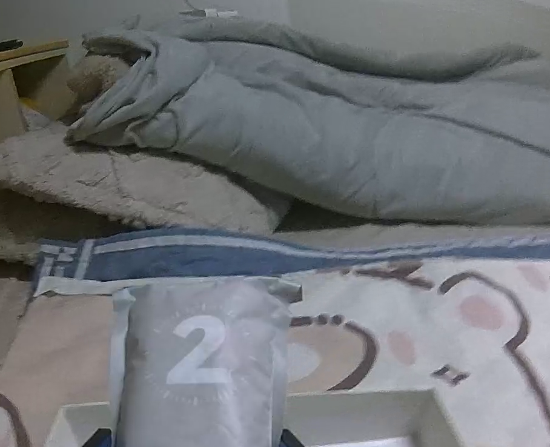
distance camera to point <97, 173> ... 0.514 metres
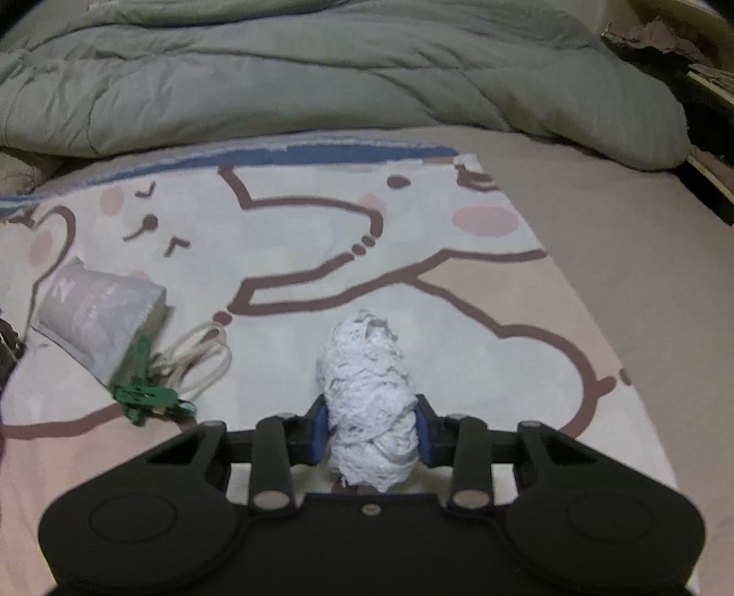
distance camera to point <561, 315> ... 0.232 metres
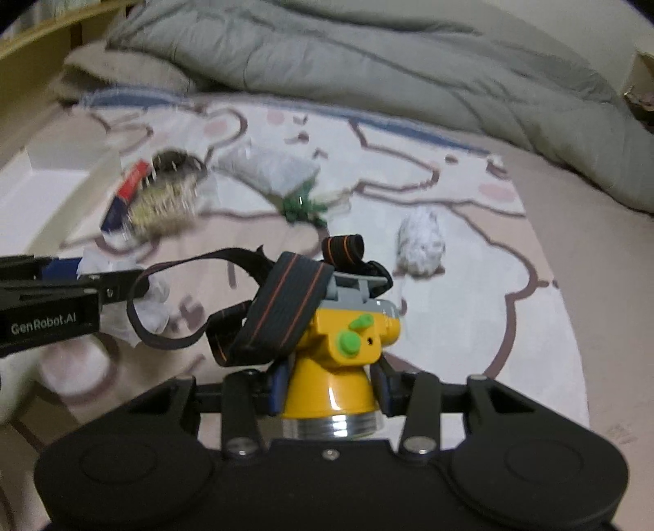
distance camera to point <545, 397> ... 0.221 metres
